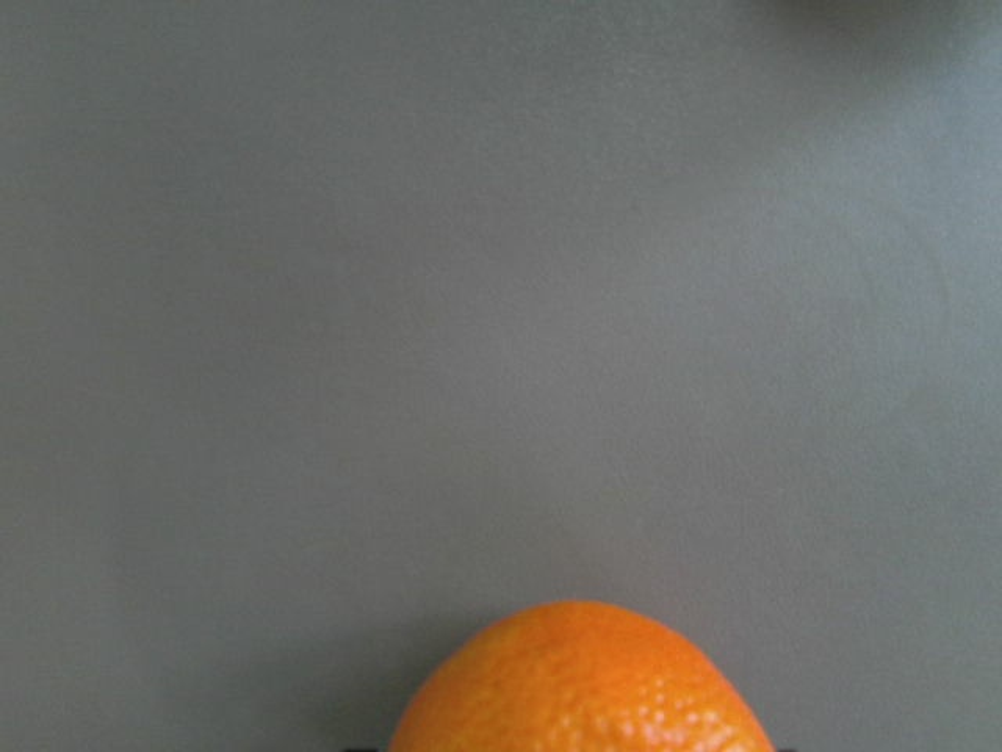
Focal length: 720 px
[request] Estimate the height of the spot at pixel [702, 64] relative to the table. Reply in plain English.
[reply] It's 0.0 centimetres up.
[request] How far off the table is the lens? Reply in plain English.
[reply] The camera is at 16.2 centimetres.
